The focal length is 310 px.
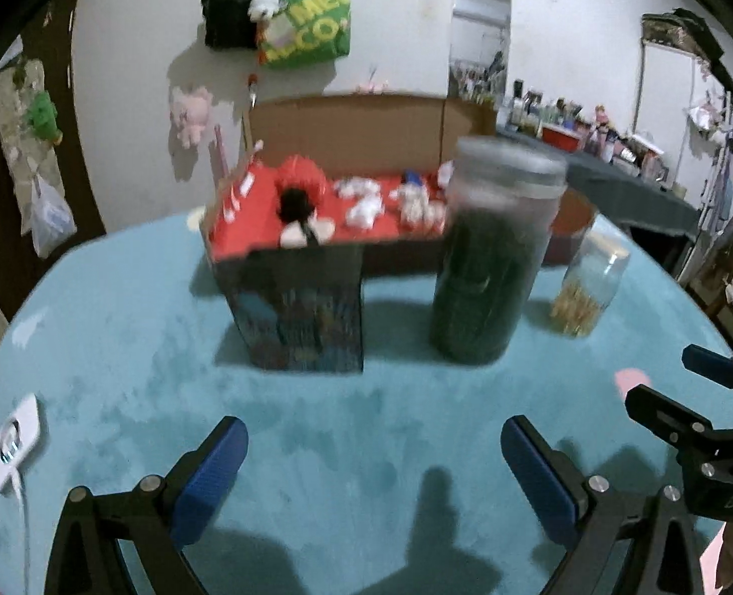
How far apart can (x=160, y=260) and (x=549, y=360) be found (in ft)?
1.27

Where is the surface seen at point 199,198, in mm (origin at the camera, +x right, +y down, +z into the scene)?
(-778, -483, 1241)

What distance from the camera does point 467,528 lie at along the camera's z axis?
10.5cm

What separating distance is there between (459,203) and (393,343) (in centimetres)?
9.9

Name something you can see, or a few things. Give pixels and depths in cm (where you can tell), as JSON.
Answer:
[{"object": "white plug adapter", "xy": [15, 439]}, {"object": "teal cloth-covered table", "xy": [123, 364], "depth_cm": 17.6}, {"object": "red plush toy", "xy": [300, 184], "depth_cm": 33.2}, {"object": "dark rectangular box", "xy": [300, 314], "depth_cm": 14.7}, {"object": "tall jar", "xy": [493, 264], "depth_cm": 13.6}]

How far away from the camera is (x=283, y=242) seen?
0.27m

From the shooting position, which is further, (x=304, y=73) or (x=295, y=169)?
(x=304, y=73)

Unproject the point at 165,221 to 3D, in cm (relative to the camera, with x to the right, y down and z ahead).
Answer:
(-30.6, -12.5, 38.8)

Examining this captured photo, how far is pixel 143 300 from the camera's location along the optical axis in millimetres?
237

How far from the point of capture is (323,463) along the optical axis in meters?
0.13

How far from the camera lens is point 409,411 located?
156mm

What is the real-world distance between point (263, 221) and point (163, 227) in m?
0.20

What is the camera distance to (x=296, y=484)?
0.12 m

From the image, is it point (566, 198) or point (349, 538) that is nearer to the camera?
point (349, 538)

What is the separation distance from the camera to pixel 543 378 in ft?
0.56

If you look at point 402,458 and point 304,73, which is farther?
point 304,73

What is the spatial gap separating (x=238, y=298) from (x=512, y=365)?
0.549 ft

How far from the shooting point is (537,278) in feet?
0.84
